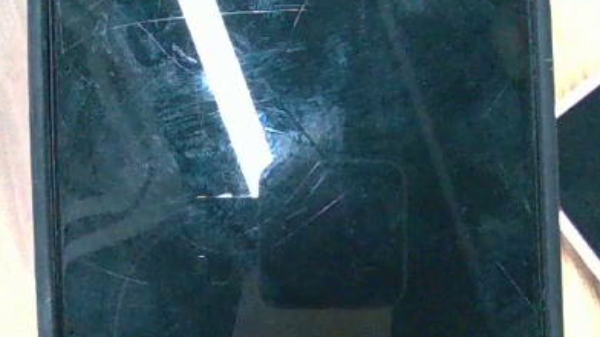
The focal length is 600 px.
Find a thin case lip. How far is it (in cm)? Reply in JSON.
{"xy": [48, 255], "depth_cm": 8.4}
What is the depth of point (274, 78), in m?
0.084
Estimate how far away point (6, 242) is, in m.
0.353
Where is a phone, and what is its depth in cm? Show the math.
Position in the image: (296, 126)
Edge pixels: (38, 229), (556, 219)
Apparent span = sqrt((556 - 38)^2 + (229 - 219)^2) = 518 px
Real span ≈ 7.3 cm
Depth = focal length * real span / apparent span = 600 * 7.3 / 518 = 8.5 cm
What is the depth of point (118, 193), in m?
0.086
